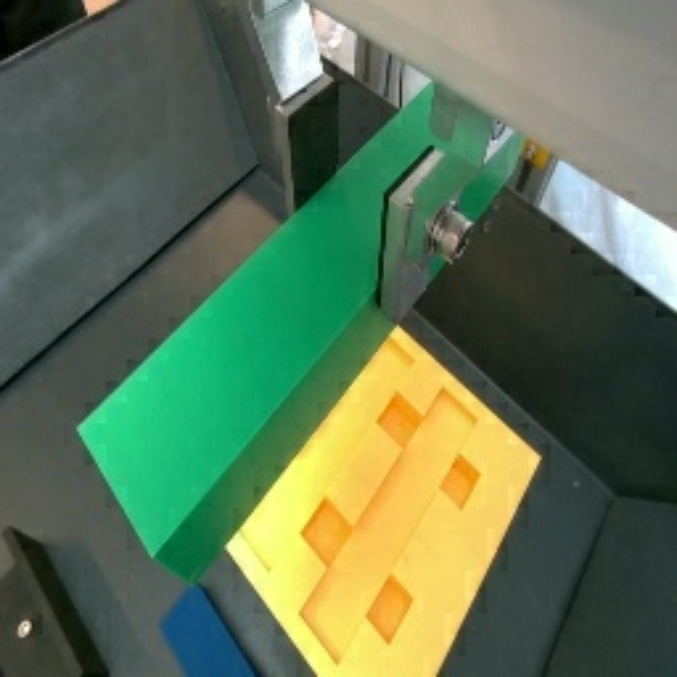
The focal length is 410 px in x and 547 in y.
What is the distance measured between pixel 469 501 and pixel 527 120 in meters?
0.329

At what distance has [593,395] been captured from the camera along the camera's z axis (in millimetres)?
378

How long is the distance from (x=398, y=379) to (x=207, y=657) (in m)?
0.246

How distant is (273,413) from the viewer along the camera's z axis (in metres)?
0.123

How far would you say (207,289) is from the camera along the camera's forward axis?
51.2cm

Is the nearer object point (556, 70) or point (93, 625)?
point (556, 70)

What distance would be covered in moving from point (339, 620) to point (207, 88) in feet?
1.668

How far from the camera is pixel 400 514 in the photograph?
0.362m

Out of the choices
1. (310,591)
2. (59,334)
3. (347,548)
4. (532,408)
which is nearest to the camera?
(310,591)

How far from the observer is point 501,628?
365mm

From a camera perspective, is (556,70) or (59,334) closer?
(556,70)

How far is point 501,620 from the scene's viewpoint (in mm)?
368

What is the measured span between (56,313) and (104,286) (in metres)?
0.055

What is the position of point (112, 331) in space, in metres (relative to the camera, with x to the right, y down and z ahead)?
(-0.258, -0.006, 0.484)

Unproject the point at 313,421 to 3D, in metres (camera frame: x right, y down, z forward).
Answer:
(-0.006, 0.022, 0.148)

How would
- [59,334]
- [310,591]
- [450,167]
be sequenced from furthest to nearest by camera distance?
[59,334] → [310,591] → [450,167]

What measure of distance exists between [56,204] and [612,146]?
550 millimetres

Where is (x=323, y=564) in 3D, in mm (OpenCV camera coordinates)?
(-6, 138, 334)

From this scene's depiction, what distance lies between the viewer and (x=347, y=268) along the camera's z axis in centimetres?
14.4

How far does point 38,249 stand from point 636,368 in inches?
23.70

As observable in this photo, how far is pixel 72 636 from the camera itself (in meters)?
0.328

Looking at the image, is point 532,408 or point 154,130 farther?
point 154,130

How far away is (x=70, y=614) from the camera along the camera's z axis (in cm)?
34.8
